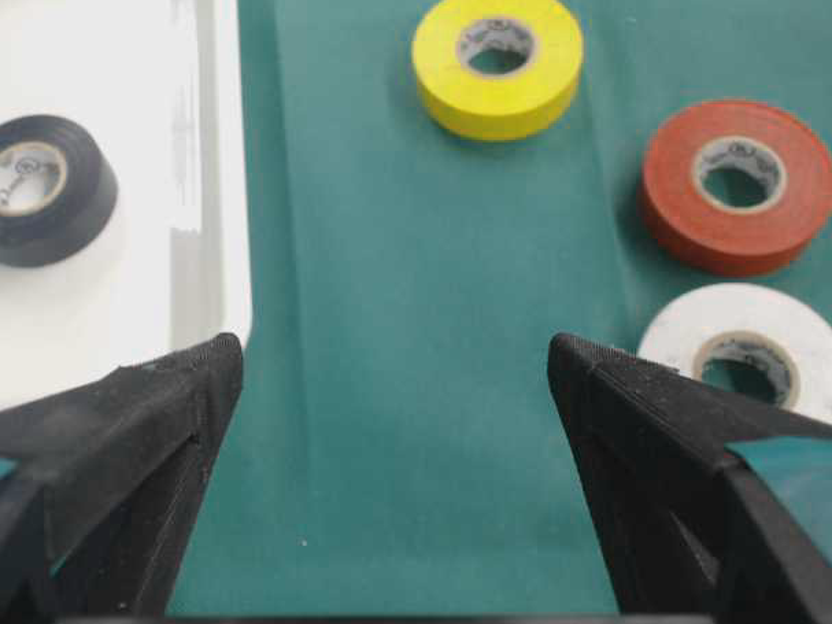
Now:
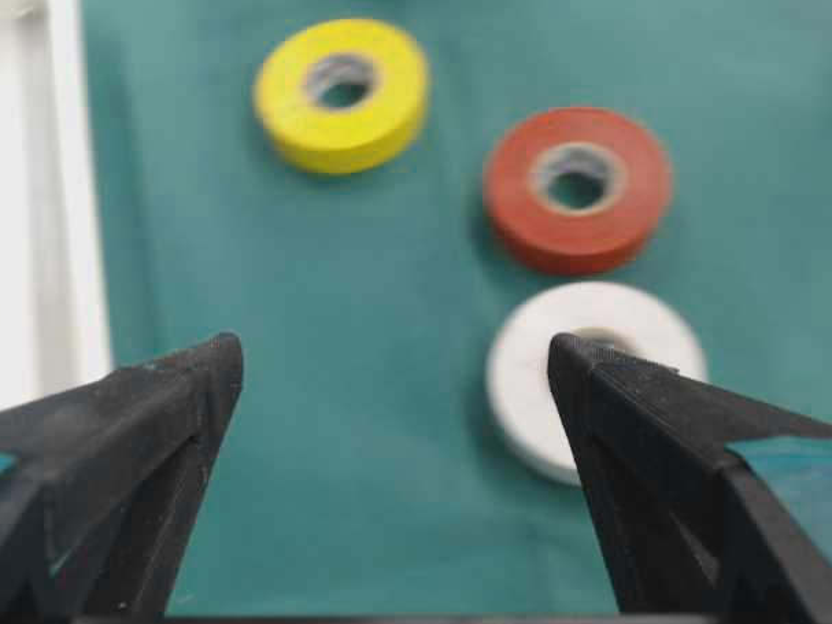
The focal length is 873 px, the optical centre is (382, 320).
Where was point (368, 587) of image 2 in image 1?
[482, 563]
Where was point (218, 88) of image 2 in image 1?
[369, 40]
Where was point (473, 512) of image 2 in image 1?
hidden
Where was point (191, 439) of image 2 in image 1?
on the gripper
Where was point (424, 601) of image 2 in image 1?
[538, 585]
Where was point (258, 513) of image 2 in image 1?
[377, 474]
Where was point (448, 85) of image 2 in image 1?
[607, 63]
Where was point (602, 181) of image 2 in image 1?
[763, 181]
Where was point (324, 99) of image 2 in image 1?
[478, 63]
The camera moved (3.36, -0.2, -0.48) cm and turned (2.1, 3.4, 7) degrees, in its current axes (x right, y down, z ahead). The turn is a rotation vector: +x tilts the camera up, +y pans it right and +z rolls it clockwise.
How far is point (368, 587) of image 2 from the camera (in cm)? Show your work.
Same point in image 1: (482, 563)
Lens distortion: small
Corrected for the turn = (482, 563) rotated by (-2.1, -3.4, -7) degrees = (462, 585)
Shift in x = 462 - 368 = 94 px
Pixels from centre = 462 - 382 = 80 px
Depth = (focal length × move right - pixels from centre × move ahead) / shift = (873 × 3.36 - 80 × (-0.48)) / 94 = (2933.28 - (-38.4)) / 94 = 2971.68 / 94 = 31.6 cm
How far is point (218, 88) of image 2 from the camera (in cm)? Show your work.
Same point in image 1: (369, 40)
Lens distortion: small
Corrected for the turn = (369, 40) rotated by (-2.1, -3.4, -7) degrees = (286, 81)
Shift in x = 286 - 218 = 68 px
Pixels from centre = 286 - 382 = -96 px
Depth = (focal length × move right - pixels from centre × move ahead) / shift = (873 × 3.36 - (-96) × (-0.48)) / 68 = (2933.28 - 46.08) / 68 = 2887.2 / 68 = 42.5 cm
